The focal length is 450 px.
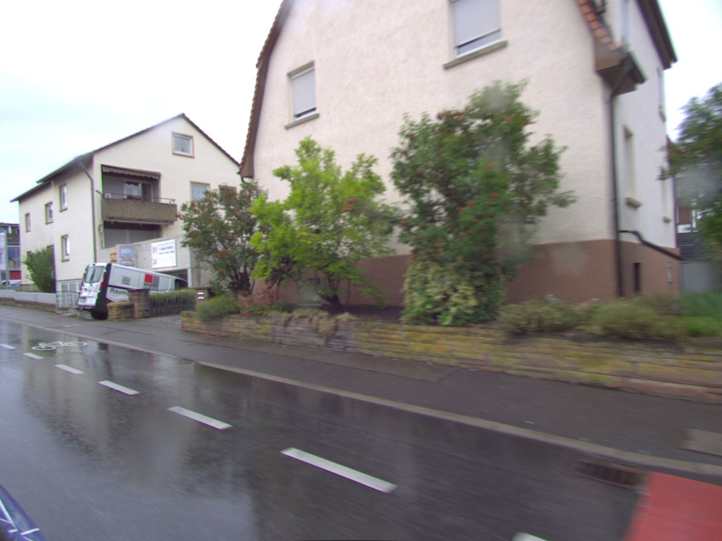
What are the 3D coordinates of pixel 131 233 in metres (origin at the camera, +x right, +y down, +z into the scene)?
(-12.63, -1.99, 24.45)

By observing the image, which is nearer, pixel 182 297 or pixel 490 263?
pixel 490 263

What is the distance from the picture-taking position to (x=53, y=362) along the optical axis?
26048 millimetres

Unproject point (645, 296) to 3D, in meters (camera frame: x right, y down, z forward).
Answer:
(3.71, 0.33, 5.97)

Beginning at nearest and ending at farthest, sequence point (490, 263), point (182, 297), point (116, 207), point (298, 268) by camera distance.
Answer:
point (490, 263)
point (298, 268)
point (182, 297)
point (116, 207)

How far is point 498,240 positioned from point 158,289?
14.1 m

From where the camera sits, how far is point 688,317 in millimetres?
4937

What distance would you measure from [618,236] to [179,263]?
47.5 ft

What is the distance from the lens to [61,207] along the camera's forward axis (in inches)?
1010

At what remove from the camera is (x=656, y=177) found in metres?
7.05

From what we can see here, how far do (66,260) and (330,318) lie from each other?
76.4 ft

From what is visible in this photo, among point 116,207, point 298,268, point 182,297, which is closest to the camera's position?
point 298,268

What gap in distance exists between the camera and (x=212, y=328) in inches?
404

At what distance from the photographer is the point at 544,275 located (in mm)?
7792

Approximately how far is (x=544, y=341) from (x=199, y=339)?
7621 millimetres

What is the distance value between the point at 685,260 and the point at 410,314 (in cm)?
423

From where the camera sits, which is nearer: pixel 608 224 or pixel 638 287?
pixel 638 287

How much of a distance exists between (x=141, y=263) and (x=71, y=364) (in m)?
9.83

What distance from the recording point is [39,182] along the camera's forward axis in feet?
83.9

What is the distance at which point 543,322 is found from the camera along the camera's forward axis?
549cm

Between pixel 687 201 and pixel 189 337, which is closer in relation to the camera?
pixel 687 201

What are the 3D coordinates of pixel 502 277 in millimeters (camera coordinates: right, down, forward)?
(2158, 109, 6951)

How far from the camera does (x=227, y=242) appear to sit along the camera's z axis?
10.2m
